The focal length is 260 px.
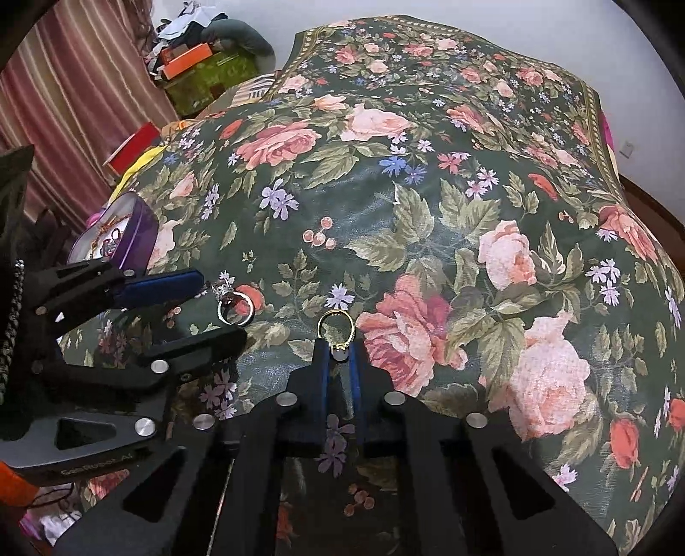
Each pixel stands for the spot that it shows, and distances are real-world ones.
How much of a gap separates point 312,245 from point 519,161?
14.9cm

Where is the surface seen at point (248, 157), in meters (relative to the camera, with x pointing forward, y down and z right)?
(0.169, -0.091, -0.062)

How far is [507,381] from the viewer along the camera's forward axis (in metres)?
0.08

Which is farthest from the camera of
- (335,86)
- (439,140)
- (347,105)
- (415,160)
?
(335,86)

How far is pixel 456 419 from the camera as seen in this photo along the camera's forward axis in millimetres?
68

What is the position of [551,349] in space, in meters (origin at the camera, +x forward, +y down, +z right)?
(0.075, 0.026, 0.085)

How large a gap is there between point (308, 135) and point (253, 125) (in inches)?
2.45

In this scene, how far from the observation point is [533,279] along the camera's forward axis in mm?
101

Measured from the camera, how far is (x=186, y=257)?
0.17 meters

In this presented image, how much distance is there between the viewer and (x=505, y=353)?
0.09 m

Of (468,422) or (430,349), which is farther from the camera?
(430,349)

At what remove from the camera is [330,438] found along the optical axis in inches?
4.10

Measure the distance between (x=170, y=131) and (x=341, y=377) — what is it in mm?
1046

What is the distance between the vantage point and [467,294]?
0.371 feet

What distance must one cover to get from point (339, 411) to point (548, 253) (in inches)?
5.17

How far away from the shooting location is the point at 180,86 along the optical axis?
1.03 metres

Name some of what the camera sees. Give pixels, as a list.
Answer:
- gold ring (336, 327)

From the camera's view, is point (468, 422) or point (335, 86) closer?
point (468, 422)
